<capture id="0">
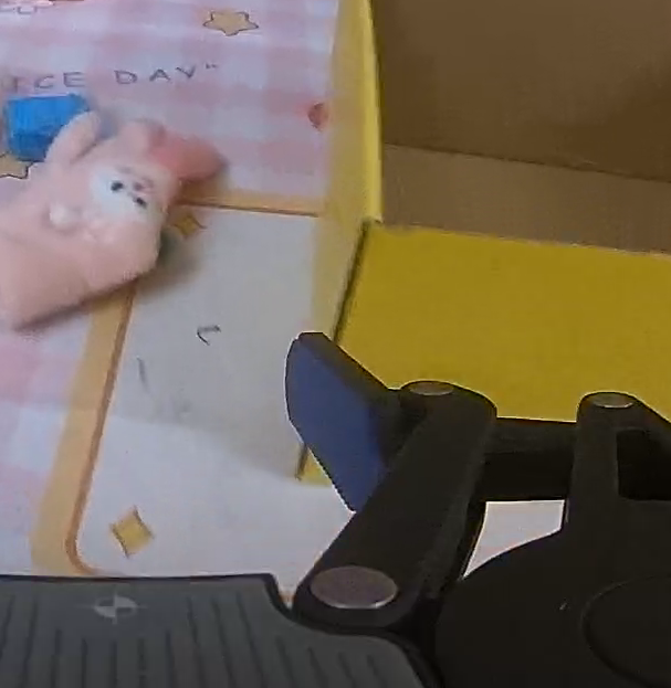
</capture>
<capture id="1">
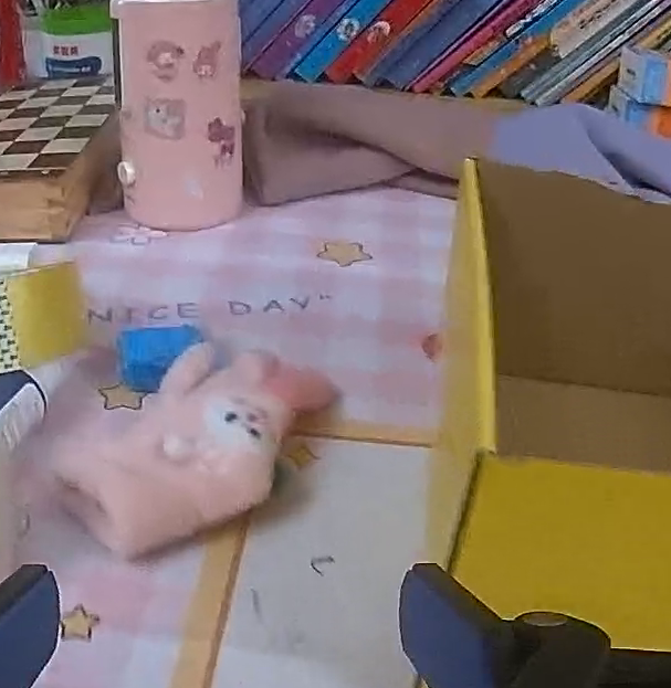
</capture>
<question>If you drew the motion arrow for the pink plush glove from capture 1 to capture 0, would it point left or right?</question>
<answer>left</answer>
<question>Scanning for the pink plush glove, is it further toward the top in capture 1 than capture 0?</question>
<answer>no</answer>
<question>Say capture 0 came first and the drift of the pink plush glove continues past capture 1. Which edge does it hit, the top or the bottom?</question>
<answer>the bottom</answer>
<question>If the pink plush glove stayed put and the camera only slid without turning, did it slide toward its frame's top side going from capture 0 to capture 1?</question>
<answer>yes</answer>
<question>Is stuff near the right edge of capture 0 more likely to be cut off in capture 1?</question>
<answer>yes</answer>
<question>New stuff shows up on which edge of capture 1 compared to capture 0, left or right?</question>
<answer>left</answer>
